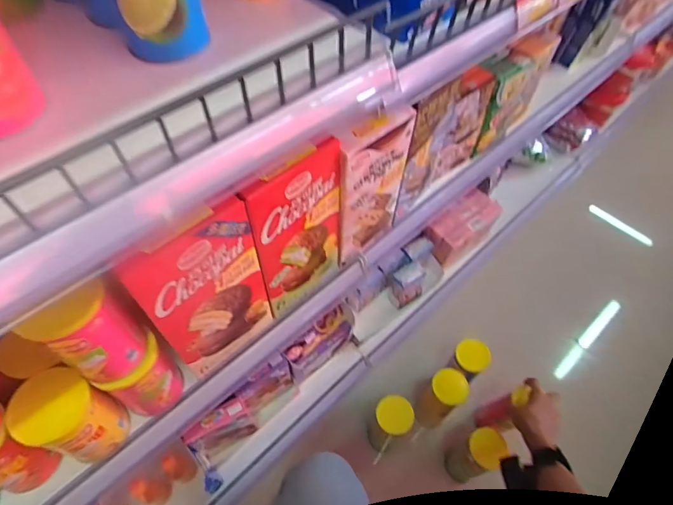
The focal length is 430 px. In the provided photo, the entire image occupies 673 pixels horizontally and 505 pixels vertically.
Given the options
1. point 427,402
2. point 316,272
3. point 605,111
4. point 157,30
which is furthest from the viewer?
point 605,111

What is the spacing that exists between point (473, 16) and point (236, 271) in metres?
0.366

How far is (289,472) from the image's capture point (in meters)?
1.047

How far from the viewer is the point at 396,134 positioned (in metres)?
0.476

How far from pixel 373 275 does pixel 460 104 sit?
39.9cm

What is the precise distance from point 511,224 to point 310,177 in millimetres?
1207

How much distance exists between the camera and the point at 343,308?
848mm

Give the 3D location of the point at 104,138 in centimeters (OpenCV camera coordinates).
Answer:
(-13.2, -6.5, 24.4)

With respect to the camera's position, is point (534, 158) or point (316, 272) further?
point (534, 158)

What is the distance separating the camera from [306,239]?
494 mm

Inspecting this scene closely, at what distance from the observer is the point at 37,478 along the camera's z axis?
1.458 feet

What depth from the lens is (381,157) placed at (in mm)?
479

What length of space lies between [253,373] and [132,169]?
0.497m

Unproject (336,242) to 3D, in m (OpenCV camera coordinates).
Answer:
(0.000, -0.013, 0.554)

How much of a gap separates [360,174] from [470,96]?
9.60 inches

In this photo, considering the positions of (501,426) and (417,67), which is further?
(501,426)

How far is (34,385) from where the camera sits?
0.408m

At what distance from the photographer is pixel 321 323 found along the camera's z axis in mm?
835

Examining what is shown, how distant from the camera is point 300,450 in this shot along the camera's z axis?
42.38 inches

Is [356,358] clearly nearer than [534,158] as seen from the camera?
Yes

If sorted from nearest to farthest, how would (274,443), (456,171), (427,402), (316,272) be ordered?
(316,272) < (456,171) < (274,443) < (427,402)

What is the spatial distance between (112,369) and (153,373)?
0.055 metres

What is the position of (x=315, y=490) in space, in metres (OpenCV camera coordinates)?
(-0.051, 0.586, 1.051)
